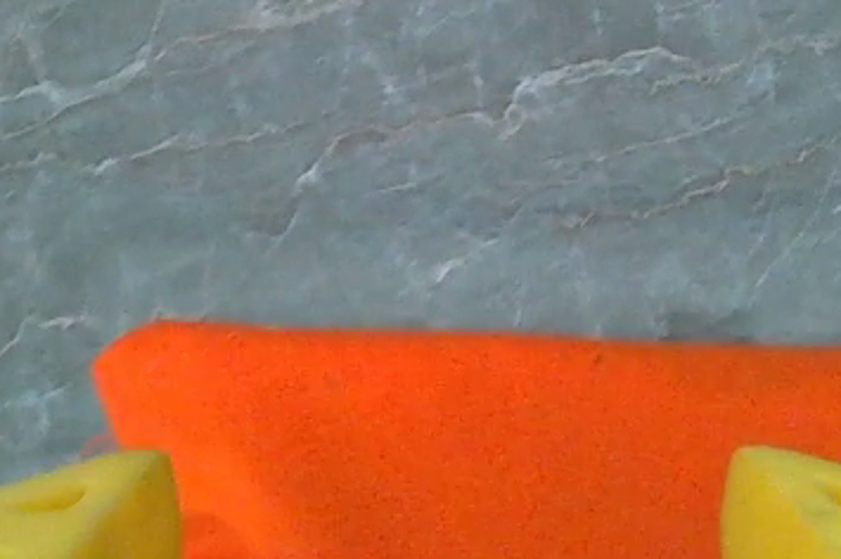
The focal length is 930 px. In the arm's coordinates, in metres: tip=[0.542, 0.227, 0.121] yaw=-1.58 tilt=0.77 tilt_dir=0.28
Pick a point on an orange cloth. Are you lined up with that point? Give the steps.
Orange cloth: at (444, 529)
Going straight down, the gripper lands at: (568, 452)
Offset right in the image: about -0.024 m
Offset up in the image: about -0.014 m
Image right, in the arm's axes = (cos(yaw), sin(yaw)) = (cos(-1.58), sin(-1.58)) = (-0.009, -1.000)
Image up, in the arm's axes = (-sin(yaw), cos(yaw)) = (1.000, -0.009)
Move = offset right * image right + offset up * image up = -0.024 * (-0.009, -1.000) + (-0.014) * (1.000, -0.009) = (-0.014, 0.024) m
New position = tip + move = (0.542, 0.227) + (-0.014, 0.024) = (0.528, 0.251) m
Distance to move = sqrt((-0.014)^2 + 0.024^2) = 0.028 m
Lined up (within 0.02 m)? 0.028 >= 0.02, so no
